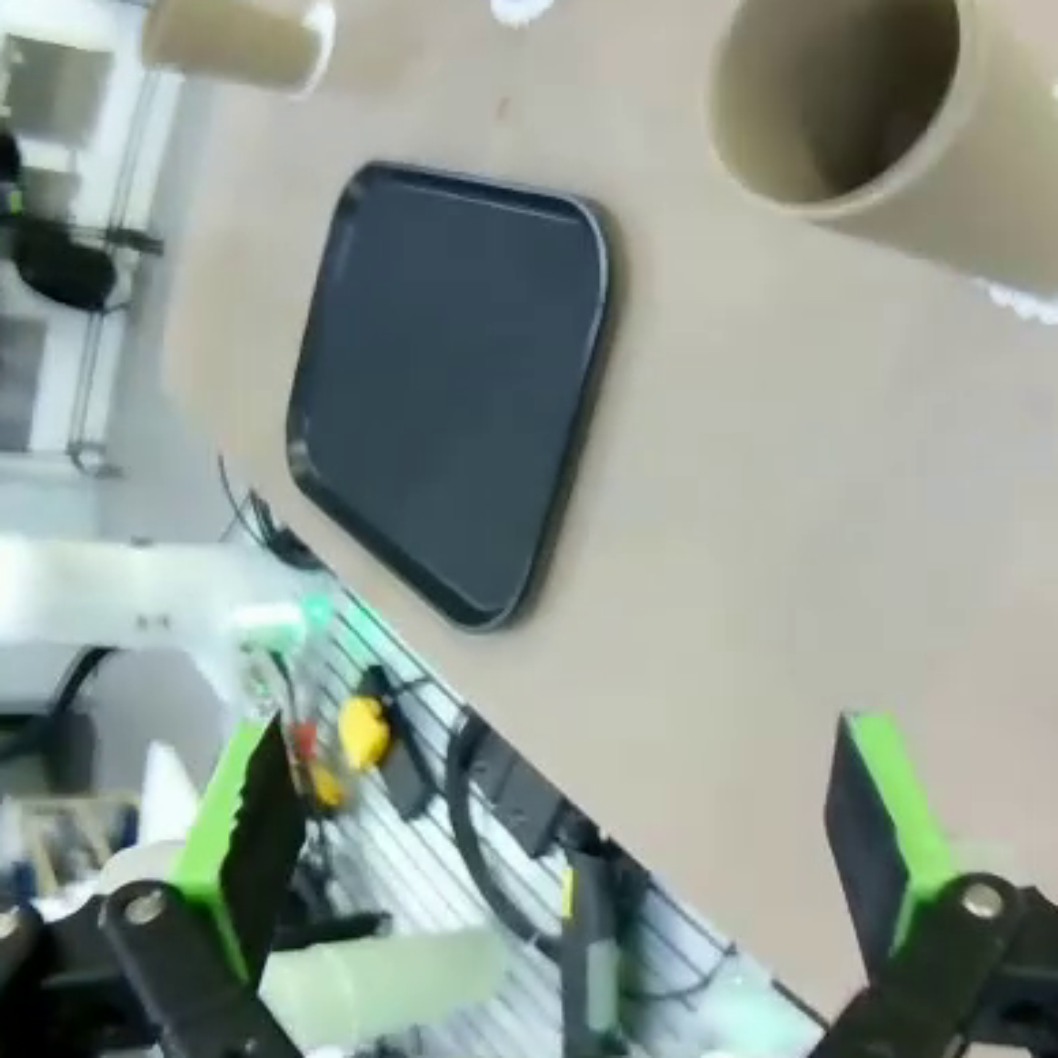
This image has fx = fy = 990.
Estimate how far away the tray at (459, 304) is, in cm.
64.4
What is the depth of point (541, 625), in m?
0.548
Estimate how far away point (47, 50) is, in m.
3.492
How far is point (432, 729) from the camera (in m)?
0.883
